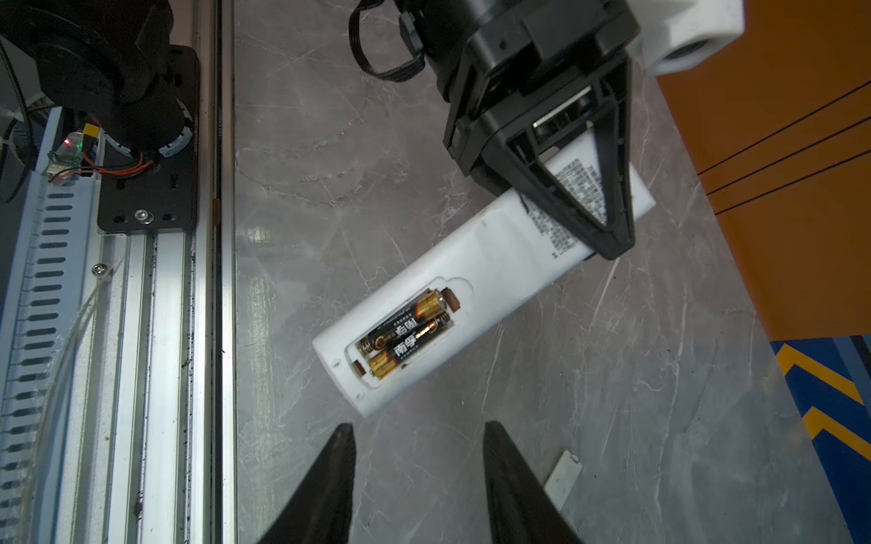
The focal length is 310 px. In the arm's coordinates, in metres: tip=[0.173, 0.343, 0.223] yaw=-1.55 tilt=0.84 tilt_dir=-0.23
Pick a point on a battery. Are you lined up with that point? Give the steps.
Battery: at (385, 361)
Spot straight below the gripper: (362, 398)
Gap right in the image ≈ -0.004 m
Gap up in the image ≈ 0.024 m
Image right, in the arm's axes = (cos(yaw), sin(yaw)) = (cos(-1.55), sin(-1.55)) = (0.021, -1.000)
Image up, in the arm's axes = (-sin(yaw), cos(yaw)) = (1.000, 0.021)
Move = gap right × image right + gap up × image up = -0.004 × (0.021, -1.000) + 0.024 × (1.000, 0.021) = (0.024, 0.005) m
Target = tip + move = (0.173, 0.343) + (0.024, 0.005) = (0.197, 0.348) m
Distance to move = √(0.024² + 0.005²) = 0.025 m
Lined up (within 0.02 m)? 0.025 ≥ 0.02, so no
